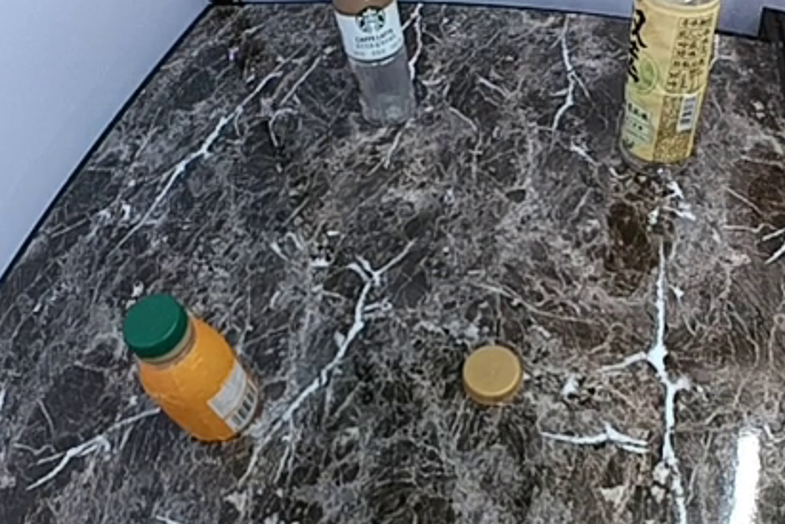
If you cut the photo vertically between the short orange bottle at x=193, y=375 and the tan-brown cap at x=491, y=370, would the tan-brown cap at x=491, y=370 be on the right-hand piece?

yes

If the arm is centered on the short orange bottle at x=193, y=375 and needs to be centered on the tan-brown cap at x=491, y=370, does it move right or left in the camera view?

right

